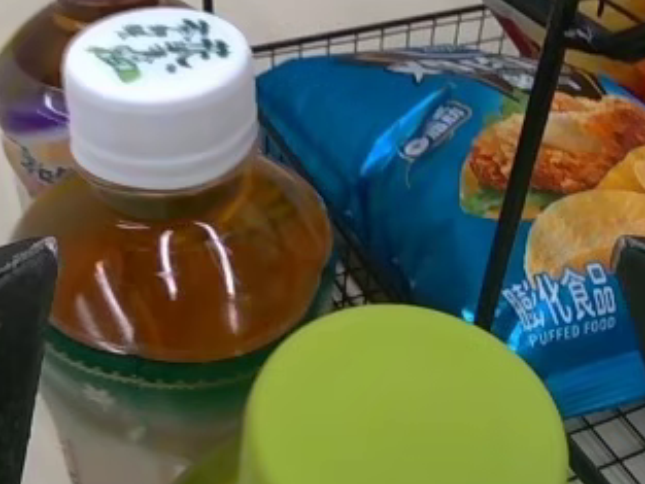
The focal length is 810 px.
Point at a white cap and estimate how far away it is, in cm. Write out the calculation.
Position in the image: (155, 81)
Opposite edges: (68, 107), (255, 90)
Span in the image = √((255 - 68)² + (107 - 90)²) = 188 px
True span ≈ 2.9 cm
Distance from the camera = focal length × true span / span in the image = 810 × 2.9 / 188 = 12.5 cm
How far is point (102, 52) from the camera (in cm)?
12.6
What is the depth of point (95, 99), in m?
0.119
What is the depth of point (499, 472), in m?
0.070
